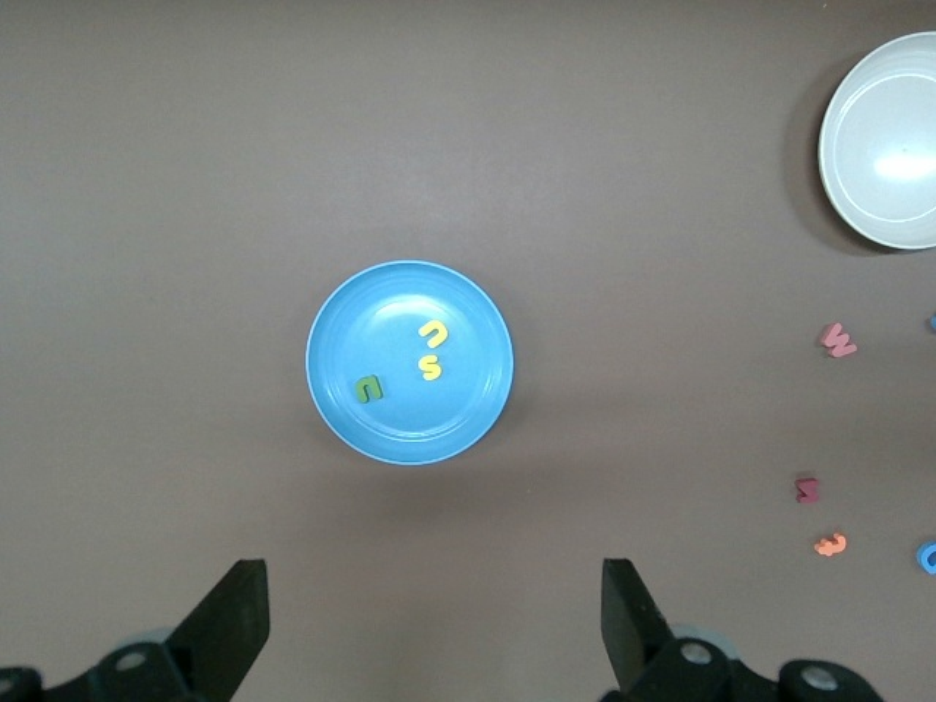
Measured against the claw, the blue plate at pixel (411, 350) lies left.
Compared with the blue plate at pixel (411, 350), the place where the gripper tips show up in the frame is lower.
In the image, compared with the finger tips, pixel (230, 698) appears lower.
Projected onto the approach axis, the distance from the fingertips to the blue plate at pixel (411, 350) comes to 15.8 in.
